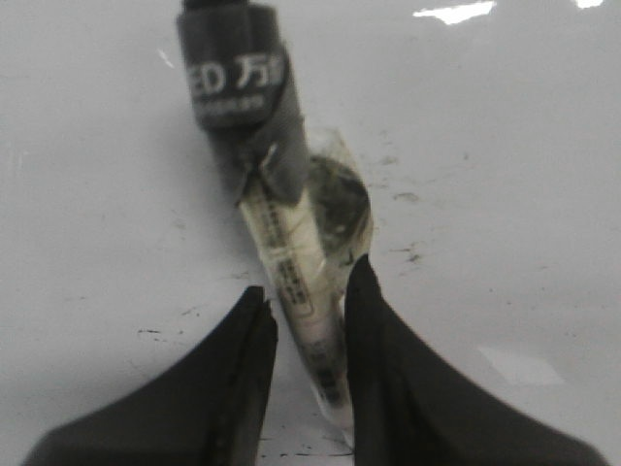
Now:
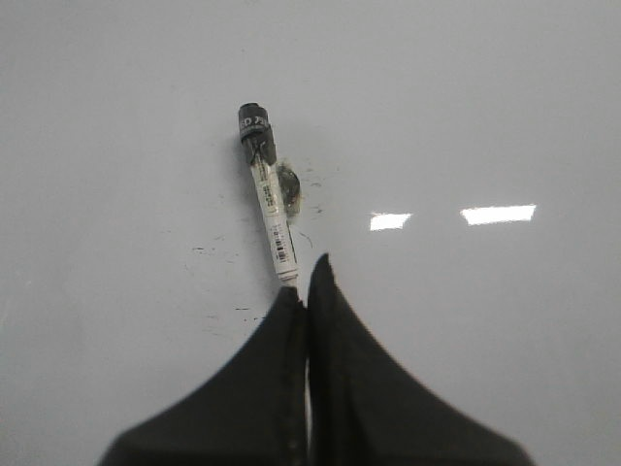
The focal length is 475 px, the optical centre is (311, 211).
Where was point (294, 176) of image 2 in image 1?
[355, 183]
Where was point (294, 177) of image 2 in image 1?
[355, 187]
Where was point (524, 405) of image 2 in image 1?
out of view
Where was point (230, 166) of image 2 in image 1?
[194, 154]
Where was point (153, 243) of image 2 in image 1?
[57, 319]
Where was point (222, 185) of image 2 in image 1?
[182, 200]
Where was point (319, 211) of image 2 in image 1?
[413, 257]
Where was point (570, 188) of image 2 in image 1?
out of view
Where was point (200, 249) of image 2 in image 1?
[154, 333]
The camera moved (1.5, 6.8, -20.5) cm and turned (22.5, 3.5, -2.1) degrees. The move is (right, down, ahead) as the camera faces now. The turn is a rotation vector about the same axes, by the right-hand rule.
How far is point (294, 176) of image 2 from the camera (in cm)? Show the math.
Same point in image 1: (355, 183)
Lens distortion: small
Corrected for the turn = (355, 183) rotated by (-22.5, -3.5, 2.1) degrees = (325, 377)
Shift in y = 377 - 176 = 201 px
Pixels from centre = 377 - 211 = 166 px
Depth = (focal length × move down - pixels from centre × move ahead) / shift = (475 × 6.8 - 166 × (-20.5)) / 201 = (3230 - (-3403)) / 201 = 6633 / 201 = 33.0 cm
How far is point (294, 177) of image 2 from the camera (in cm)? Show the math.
Same point in image 1: (355, 187)
Lens distortion: small
Corrected for the turn = (355, 187) rotated by (-22.5, -3.5, 2.1) degrees = (325, 381)
Shift in y = 381 - 177 = 204 px
Pixels from centre = 381 - 211 = 170 px
Depth = (focal length × move down - pixels from centre × move ahead) / shift = (475 × 6.8 - 170 × (-20.5)) / 204 = (3230 - (-3485)) / 204 = 6715 / 204 = 32.9 cm
